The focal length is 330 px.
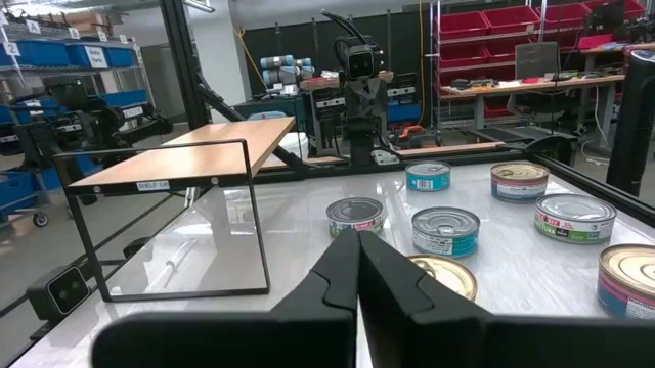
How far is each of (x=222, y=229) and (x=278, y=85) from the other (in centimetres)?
244.1

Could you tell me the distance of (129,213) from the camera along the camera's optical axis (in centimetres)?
309.7

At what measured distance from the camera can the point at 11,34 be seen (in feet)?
9.218

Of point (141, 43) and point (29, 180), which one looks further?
point (141, 43)

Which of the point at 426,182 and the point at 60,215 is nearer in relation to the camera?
the point at 426,182

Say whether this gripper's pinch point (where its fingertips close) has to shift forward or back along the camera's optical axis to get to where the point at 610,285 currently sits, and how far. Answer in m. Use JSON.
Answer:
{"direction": "forward", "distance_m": 0.183}

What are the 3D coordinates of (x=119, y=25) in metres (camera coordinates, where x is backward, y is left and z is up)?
(-4.020, 2.571, 1.975)

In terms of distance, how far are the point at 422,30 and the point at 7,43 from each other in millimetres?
4408

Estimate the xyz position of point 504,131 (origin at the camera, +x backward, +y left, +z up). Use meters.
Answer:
(-2.462, -1.313, 0.407)

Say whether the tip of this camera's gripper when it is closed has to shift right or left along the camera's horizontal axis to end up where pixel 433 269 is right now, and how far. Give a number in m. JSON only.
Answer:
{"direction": "right", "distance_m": 0.091}

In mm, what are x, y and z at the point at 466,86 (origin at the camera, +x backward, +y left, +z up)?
(-3307, -1381, 998)

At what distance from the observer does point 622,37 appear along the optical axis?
11.750 feet

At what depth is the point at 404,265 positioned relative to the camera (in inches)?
3.08

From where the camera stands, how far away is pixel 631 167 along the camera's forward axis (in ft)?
5.436

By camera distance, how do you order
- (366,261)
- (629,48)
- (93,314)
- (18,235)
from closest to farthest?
1. (366,261)
2. (93,314)
3. (18,235)
4. (629,48)

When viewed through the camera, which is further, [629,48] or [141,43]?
[141,43]

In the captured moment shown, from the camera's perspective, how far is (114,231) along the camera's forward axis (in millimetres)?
2730

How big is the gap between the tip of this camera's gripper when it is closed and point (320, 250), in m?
0.362

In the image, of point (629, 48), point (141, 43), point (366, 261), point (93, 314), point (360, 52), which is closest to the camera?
point (366, 261)

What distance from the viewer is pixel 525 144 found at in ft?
2.510

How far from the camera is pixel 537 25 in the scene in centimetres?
416.2

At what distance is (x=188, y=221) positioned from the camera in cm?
61.6

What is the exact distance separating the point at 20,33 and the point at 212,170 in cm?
384.0

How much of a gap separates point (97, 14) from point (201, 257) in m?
4.554

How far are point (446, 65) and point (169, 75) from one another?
3.917 meters

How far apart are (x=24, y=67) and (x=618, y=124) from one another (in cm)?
440.7

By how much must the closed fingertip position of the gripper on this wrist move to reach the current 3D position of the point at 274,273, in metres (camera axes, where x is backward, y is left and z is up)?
(-0.314, 0.079, -0.094)
